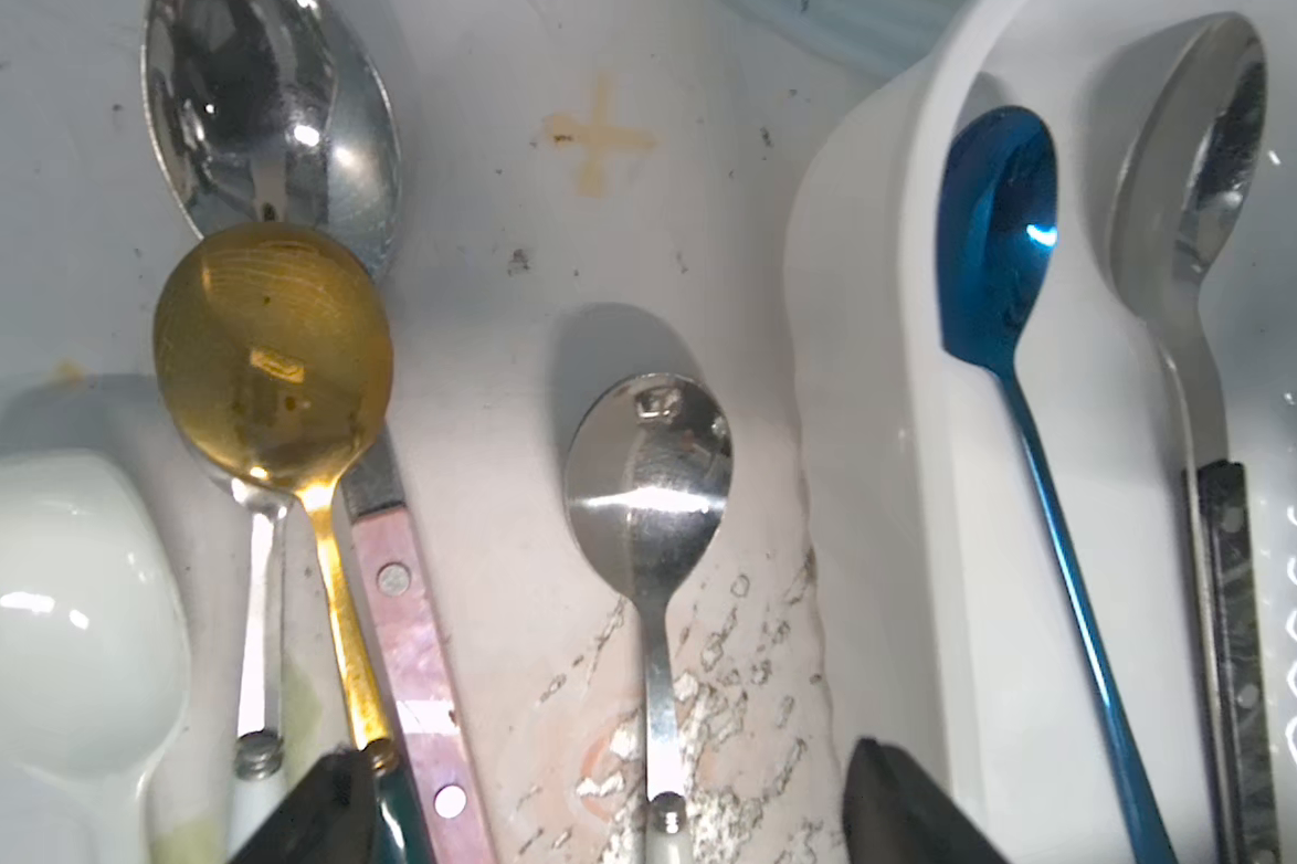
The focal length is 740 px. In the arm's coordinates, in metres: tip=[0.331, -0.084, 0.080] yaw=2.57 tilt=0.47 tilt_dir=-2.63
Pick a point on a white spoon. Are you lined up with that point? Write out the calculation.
White spoon: at (48, 566)
Spot straight below the gripper: (542, 552)
Offset right in the picture ≈ -0.087 m
Offset up in the picture ≈ 0.010 m
Picture right, in the arm's axes = (cos(yaw), sin(yaw)) = (cos(2.57), sin(2.57)) = (-0.841, 0.541)
Picture up, in the arm's axes = (-sin(yaw), cos(yaw)) = (-0.541, -0.841)
Move = offset right × picture right + offset up × picture up = -0.087 × (-0.841, 0.541) + 0.010 × (-0.541, -0.841) = (0.068, -0.055) m
Goal = tip + move = (0.331, -0.084) + (0.068, -0.055) = (0.399, -0.139) m
Length of the move = √(0.068² + (-0.055)²) = 0.087 m
Lined up (within 0.02 m)? 0.087 ≥ 0.02, so no
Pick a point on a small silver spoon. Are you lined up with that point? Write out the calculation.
Small silver spoon: at (651, 461)
Spot straight below the gripper: (542, 552)
Offset right in the picture ≈ 0.019 m
Offset up in the picture ≈ 0.023 m
Picture right, in the arm's axes = (cos(yaw), sin(yaw)) = (cos(2.57), sin(2.57)) = (-0.841, 0.541)
Picture up, in the arm's axes = (-sin(yaw), cos(yaw)) = (-0.541, -0.841)
Move = offset right × picture right + offset up × picture up = 0.019 × (-0.841, 0.541) + 0.023 × (-0.541, -0.841) = (-0.028, -0.009) m
Goal = tip + move = (0.331, -0.084) + (-0.028, -0.009) = (0.303, -0.093) m
Length of the move = √((-0.028)² + (-0.009)²) = 0.029 m
Lined up (within 0.02 m)? 0.029 ≥ 0.02, so no
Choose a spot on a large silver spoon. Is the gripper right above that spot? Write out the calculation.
Large silver spoon: at (1197, 151)
Spot straight below the gripper: (542, 552)
Offset right in the picture ≈ 0.135 m
Offset up in the picture ≈ 0.080 m
Picture right, in the arm's axes = (cos(yaw), sin(yaw)) = (cos(2.57), sin(2.57)) = (-0.841, 0.541)
Picture up, in the arm's axes = (-sin(yaw), cos(yaw)) = (-0.541, -0.841)
Move = offset right × picture right + offset up × picture up = 0.135 × (-0.841, 0.541) + 0.080 × (-0.541, -0.841) = (-0.157, 0.006) m
Goal = tip + move = (0.331, -0.084) + (-0.157, 0.006) = (0.174, -0.078) m
Length of the move = √((-0.157)² + 0.006²) = 0.157 m
Lined up (within 0.02 m)? 0.157 ≥ 0.02, so no
